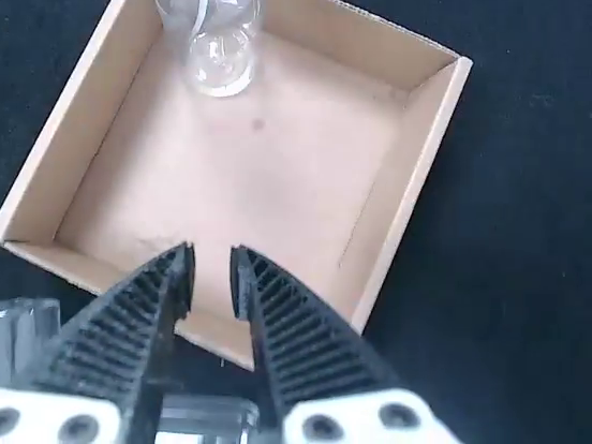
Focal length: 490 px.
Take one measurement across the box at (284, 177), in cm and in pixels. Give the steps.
Physical span ≈ 15.6 cm
Edge pixels: (73, 74), (401, 235)
Span in pixels = √((401 − 73)² + (235 − 74)²) = 365 px
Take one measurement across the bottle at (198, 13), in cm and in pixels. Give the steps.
Physical span ≈ 4.3 cm
Edge pixels: (160, 13), (262, 13)
Span in pixels = 262 − 160 = 102 px
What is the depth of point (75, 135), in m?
0.225
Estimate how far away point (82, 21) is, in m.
0.276
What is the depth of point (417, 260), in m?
0.252
